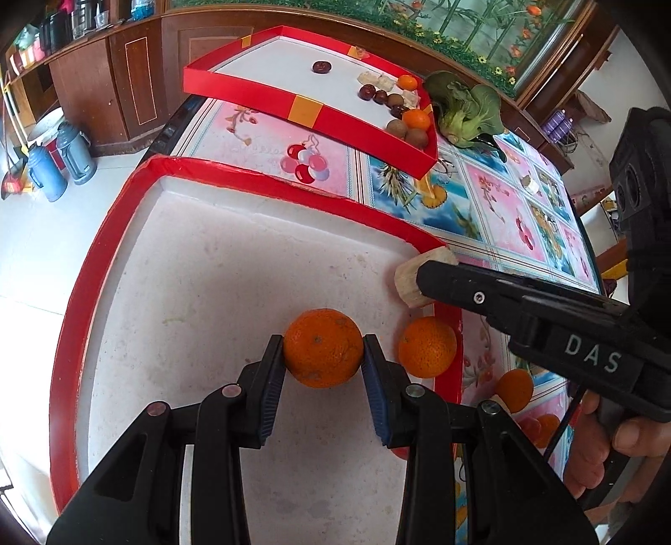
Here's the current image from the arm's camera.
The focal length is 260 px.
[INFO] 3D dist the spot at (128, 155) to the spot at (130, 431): 150.5 centimeters.
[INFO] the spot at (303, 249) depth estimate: 15.6 centimeters.
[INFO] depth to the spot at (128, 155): 97.6 centimeters.
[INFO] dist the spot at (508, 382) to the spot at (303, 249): 18.2 centimeters.
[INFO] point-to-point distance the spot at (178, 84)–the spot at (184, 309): 133.5 centimeters.
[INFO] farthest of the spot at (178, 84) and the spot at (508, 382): The spot at (178, 84).
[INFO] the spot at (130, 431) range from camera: 5.1 centimeters.
